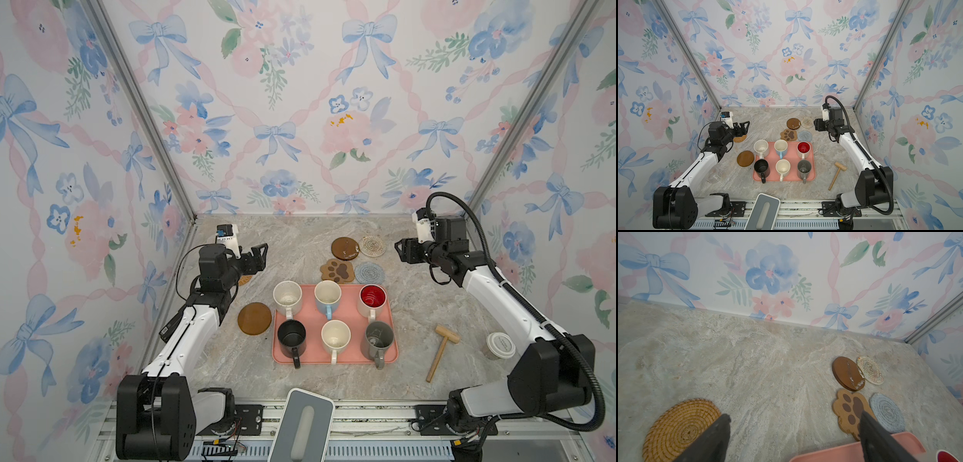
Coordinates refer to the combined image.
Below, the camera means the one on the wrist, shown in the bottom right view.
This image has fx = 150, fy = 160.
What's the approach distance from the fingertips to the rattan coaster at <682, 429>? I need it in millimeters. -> ~87 mm.
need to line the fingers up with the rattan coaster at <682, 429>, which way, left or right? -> Left.
